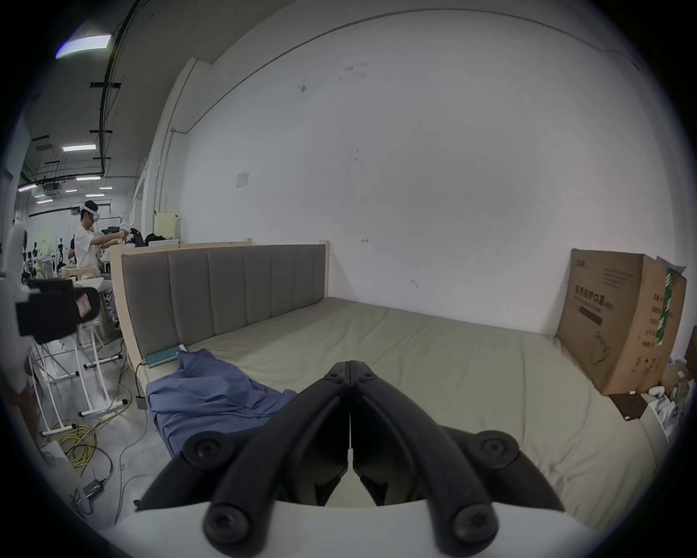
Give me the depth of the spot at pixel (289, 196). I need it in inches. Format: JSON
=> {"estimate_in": 59.0}
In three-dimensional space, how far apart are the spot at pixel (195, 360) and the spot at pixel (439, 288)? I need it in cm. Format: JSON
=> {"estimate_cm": 115.0}
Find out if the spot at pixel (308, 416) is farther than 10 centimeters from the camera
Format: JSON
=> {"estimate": false}
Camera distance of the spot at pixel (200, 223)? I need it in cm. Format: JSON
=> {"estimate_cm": 234.8}
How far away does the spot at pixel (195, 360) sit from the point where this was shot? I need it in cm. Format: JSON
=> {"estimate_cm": 46.6}
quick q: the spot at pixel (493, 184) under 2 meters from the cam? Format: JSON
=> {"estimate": true}
